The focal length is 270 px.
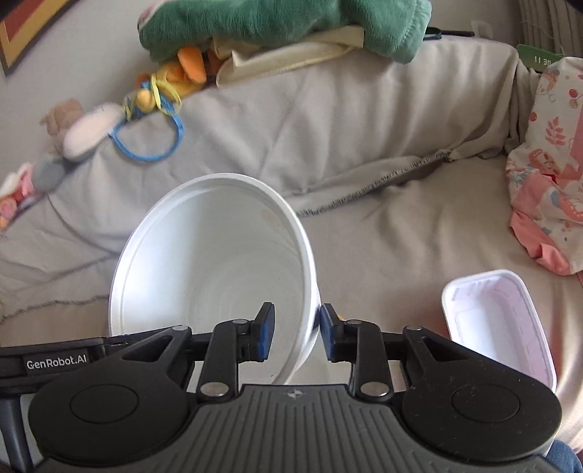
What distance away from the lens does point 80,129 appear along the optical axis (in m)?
0.432

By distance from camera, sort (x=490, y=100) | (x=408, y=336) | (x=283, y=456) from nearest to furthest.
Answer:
(x=283, y=456), (x=408, y=336), (x=490, y=100)

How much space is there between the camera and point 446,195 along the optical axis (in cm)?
43.3

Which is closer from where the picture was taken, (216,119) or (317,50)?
(317,50)

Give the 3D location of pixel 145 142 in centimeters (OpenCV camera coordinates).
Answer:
(-31.5, -22.0, 47.9)

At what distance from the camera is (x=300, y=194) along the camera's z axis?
57.1 centimetres

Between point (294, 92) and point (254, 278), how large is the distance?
16.43 inches

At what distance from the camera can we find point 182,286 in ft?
0.536

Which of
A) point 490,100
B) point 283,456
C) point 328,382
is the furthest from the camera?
point 490,100

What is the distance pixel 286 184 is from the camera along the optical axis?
0.565 meters

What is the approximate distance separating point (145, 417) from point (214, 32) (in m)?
0.502

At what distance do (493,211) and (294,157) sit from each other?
0.392m

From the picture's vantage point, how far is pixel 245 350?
9.0cm

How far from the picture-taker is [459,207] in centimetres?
40.2

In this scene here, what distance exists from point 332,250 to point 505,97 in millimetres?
534

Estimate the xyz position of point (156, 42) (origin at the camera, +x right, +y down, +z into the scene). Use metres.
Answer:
(-0.257, -0.378, 0.345)

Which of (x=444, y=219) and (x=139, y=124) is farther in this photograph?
(x=139, y=124)

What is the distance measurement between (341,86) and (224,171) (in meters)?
0.286

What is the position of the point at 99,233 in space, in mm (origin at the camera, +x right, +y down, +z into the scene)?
(-492, -34, 555)

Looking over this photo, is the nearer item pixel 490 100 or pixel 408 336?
pixel 408 336

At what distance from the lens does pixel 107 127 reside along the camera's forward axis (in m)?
0.476

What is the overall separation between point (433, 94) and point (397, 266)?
369mm

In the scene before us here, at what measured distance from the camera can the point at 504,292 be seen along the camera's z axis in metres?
0.268
